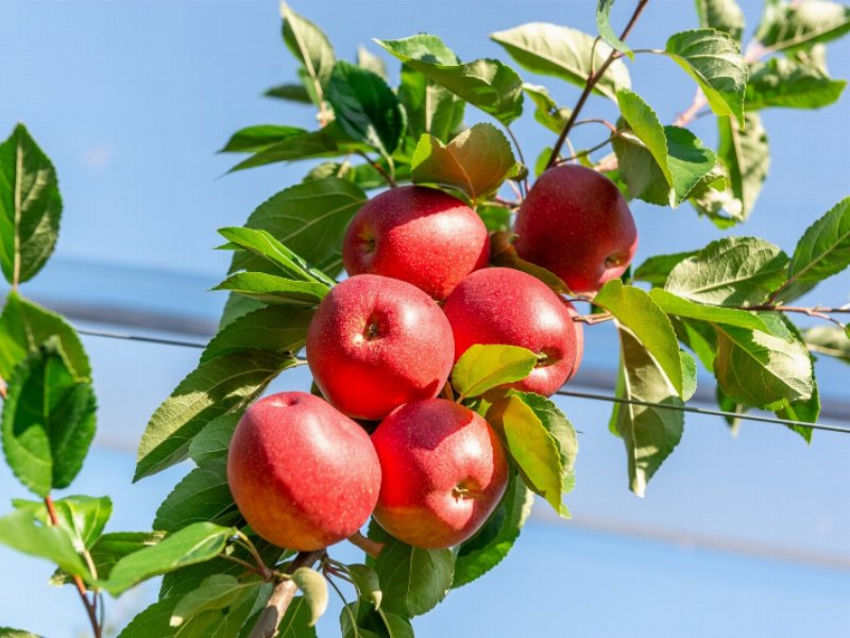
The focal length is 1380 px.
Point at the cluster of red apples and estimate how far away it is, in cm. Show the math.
Location: (415, 361)
Opposite edges: (272, 542), (588, 169)
Apparent size = √((588 − 272)² + (542 − 169)²) = 489 px
Actual size ≈ 22.3 cm
Depth = focal length × actual size ÷ apparent size = 1380 × 22.3 ÷ 489 = 62.9 cm
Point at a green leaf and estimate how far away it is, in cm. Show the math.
Location: (645, 419)
Opposite edges: (626, 328), (645, 493)
Apparent size = √((645 − 626)² + (493 − 328)²) = 166 px
Actual size ≈ 9.6 cm
Depth = focal length × actual size ÷ apparent size = 1380 × 9.6 ÷ 166 = 79.8 cm
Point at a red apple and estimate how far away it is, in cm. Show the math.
Location: (302, 471)
Opposite edges: (255, 403), (349, 535)
Apparent size = √((349 − 255)² + (535 − 403)²) = 162 px
Actual size ≈ 6.8 cm
Depth = focal length × actual size ÷ apparent size = 1380 × 6.8 ÷ 162 = 57.9 cm
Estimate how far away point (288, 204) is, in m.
0.821
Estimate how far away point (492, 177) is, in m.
0.758
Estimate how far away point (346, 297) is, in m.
0.635
